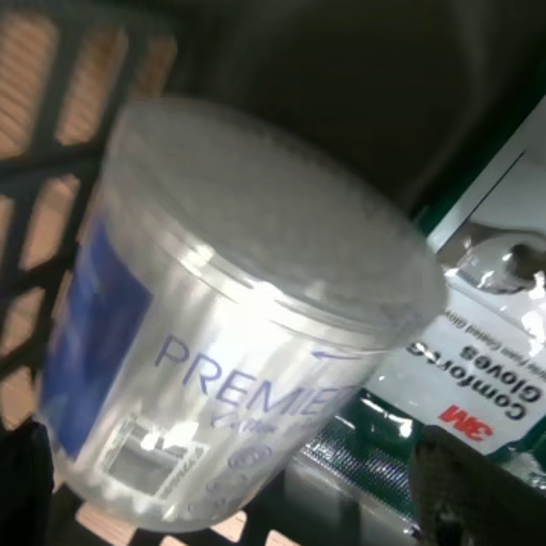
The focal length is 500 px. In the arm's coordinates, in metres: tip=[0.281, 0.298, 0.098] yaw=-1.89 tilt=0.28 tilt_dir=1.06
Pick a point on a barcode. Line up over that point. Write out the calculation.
Barcode: at (146, 464)
Going straight down, the gripper lands at: (233, 430)
Offset right in the image: about -0.019 m
Offset up in the image: about -0.013 m
Image right, in the arm's axes = (cos(yaw), sin(yaw)) = (cos(-1.89), sin(-1.89)) = (-0.314, -0.949)
Image up, in the arm's axes = (-sin(yaw), cos(yaw)) = (0.949, -0.314)
Move = offset right * image right + offset up * image up = -0.019 * (-0.314, -0.949) + (-0.013) * (0.949, -0.314) = (-0.006, 0.022) m
Goal = tip + move = (0.281, 0.298) + (-0.006, 0.022) = (0.275, 0.320) m
Length of the move = sqrt((-0.006)^2 + 0.022^2) = 0.023 m
Lined up before the move (within 0.02 m)? 0.023 >= 0.02, so no
